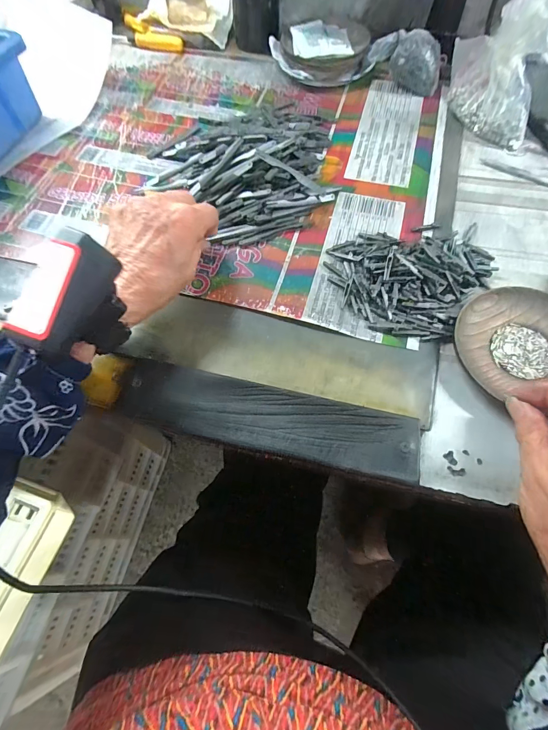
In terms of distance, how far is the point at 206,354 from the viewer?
29.1 cm

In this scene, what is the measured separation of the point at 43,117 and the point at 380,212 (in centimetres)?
42.5

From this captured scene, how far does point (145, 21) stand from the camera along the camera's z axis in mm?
511

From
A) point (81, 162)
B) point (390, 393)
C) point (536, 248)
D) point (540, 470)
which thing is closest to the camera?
point (540, 470)

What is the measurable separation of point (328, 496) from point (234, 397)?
2.192 feet

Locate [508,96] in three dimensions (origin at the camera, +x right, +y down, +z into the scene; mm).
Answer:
(260, -298, 385)

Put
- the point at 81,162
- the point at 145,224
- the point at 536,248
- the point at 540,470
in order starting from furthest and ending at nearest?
the point at 81,162, the point at 536,248, the point at 145,224, the point at 540,470

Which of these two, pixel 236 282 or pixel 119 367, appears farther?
pixel 236 282

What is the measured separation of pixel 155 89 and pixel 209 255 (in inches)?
11.99

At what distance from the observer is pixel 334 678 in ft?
0.905

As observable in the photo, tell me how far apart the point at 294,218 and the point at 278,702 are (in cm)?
40.2

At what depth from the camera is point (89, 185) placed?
0.383 m

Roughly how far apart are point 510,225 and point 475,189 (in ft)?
0.193

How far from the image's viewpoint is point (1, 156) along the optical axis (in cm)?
39.0

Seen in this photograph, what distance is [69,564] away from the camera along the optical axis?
1.805ft

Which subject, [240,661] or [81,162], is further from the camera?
[81,162]

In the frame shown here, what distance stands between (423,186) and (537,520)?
1.088ft

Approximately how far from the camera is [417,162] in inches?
15.57

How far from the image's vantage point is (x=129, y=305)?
24.4 cm

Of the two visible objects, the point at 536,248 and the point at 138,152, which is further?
the point at 138,152

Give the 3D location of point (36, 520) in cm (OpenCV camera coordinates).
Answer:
(-23.0, 15.0, 33.6)

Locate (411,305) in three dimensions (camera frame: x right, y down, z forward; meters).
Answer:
(0.120, -0.052, 0.301)

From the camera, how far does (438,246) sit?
31.4 cm
